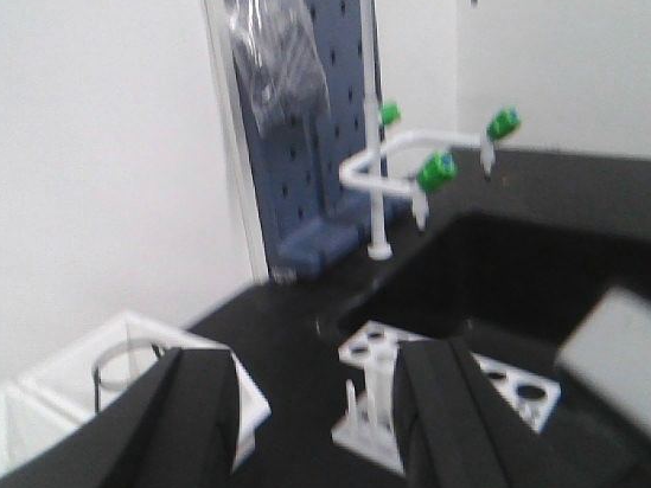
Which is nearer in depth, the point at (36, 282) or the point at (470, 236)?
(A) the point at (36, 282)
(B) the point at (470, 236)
A
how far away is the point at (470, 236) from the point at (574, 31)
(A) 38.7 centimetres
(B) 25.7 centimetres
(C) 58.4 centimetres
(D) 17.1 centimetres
C
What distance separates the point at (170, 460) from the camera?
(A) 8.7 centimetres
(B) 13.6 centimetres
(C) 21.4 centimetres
A
